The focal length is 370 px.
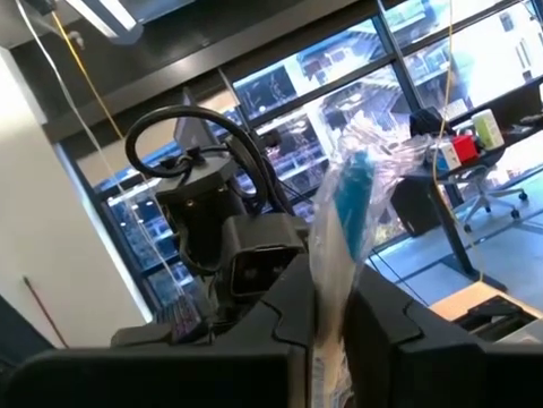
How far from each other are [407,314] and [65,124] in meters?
3.866

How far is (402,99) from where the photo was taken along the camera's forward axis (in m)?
3.521

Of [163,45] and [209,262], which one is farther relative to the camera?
[163,45]

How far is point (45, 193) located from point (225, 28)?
2.184 metres

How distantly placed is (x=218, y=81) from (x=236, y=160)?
10.858 ft

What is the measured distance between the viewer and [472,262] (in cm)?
262.1

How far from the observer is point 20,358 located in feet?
8.659

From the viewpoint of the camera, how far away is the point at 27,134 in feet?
10.952

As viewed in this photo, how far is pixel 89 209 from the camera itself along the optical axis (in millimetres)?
3490

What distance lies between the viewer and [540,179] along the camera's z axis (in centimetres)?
346.1

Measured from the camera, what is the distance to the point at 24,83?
3.369 meters

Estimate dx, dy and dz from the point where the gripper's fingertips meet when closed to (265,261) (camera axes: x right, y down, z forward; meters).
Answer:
(-0.021, 0.017, 0.120)

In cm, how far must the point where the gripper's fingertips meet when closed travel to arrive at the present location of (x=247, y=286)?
13.9

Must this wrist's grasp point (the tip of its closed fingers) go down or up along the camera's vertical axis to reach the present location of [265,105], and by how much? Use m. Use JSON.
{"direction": "up", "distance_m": 0.947}

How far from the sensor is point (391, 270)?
3207 mm

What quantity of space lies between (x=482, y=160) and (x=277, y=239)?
2248mm

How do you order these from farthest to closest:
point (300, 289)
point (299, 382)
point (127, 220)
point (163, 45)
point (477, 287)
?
point (127, 220), point (163, 45), point (477, 287), point (300, 289), point (299, 382)

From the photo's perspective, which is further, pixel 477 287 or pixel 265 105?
pixel 265 105

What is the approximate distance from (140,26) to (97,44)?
1140 mm

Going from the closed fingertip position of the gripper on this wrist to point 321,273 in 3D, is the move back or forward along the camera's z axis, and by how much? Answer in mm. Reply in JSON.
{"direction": "back", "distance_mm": 23}

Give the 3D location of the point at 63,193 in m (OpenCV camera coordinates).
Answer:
(-1.872, -0.097, 3.403)

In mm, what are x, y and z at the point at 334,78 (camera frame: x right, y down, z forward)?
(607, -1199, 3469)

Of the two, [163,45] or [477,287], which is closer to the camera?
[477,287]

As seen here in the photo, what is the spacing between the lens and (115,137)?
3.449 m

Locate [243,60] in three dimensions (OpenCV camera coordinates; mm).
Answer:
(-250, -1321, 3386)

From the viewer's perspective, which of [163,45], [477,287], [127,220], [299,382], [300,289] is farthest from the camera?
[127,220]

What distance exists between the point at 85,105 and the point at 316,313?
3.788 meters
